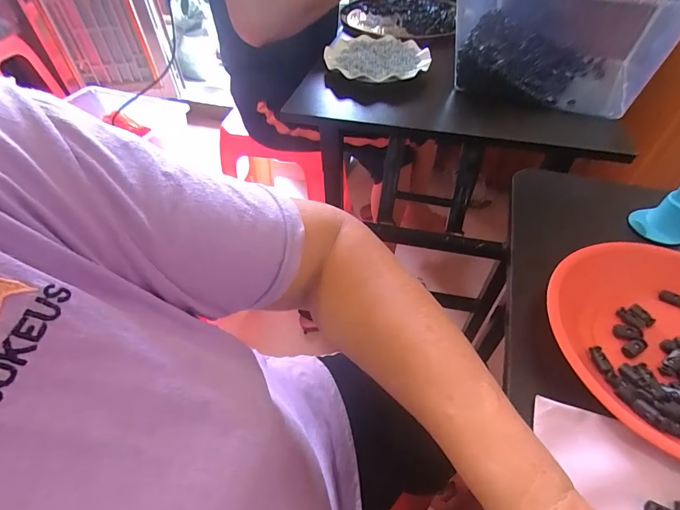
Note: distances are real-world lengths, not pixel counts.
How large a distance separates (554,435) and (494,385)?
8.0cm

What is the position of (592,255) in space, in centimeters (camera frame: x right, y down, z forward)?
(23.5, 0.0, 33.4)

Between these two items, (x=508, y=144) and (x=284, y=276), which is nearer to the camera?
(x=284, y=276)

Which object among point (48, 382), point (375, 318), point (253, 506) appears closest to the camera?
point (48, 382)

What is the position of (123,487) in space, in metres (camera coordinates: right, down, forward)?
(-0.089, 0.096, 0.153)

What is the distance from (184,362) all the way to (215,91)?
2416 mm

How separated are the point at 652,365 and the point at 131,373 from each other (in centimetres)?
35.5

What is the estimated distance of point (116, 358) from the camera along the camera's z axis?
16.1 cm

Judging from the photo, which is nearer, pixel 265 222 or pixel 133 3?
pixel 265 222

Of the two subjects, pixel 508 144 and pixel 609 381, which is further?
pixel 508 144

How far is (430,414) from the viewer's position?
21.8cm

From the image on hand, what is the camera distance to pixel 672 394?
0.815 ft

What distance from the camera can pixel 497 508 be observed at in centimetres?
17.9

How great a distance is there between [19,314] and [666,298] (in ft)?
1.482

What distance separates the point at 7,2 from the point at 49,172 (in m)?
2.186

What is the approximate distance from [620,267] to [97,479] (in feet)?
1.356

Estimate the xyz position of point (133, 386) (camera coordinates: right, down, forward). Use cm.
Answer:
(-9.0, 5.8, 16.4)

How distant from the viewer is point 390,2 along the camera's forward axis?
914 millimetres

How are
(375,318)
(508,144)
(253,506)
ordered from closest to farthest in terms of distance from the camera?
(253,506), (375,318), (508,144)

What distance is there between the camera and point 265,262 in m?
0.234

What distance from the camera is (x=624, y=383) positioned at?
263mm

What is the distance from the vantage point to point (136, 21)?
175.6 centimetres

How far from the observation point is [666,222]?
0.376 m
